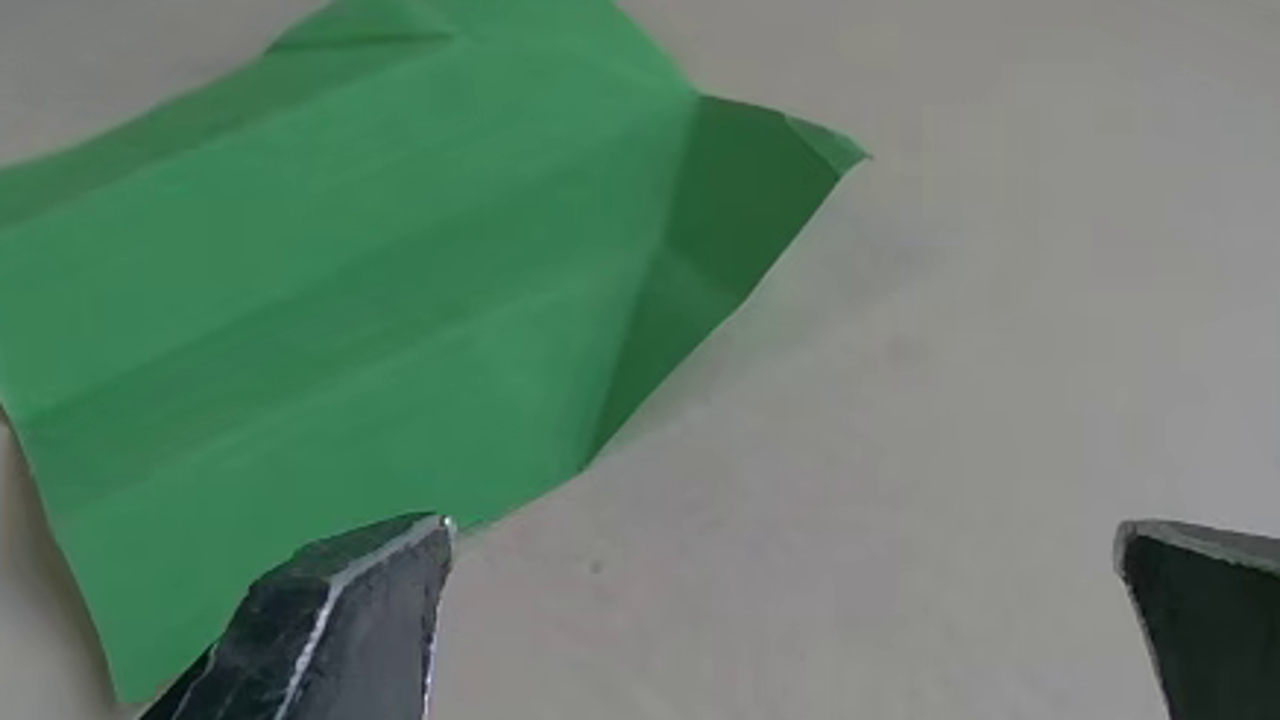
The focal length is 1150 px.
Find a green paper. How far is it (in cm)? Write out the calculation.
Pixel: (376, 276)
Endpoints: (24, 451), (752, 107)
Span in the image = sqrt((752 - 24)^2 + (451 - 107)^2) = 805 px
True span: about 15.2 cm
Distance from the camera = focal length * true span / span in the image = 1150 * 15.2 / 805 = 21.7 cm
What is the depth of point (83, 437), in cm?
19.9
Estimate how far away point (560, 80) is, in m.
0.244
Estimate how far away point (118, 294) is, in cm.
21.6
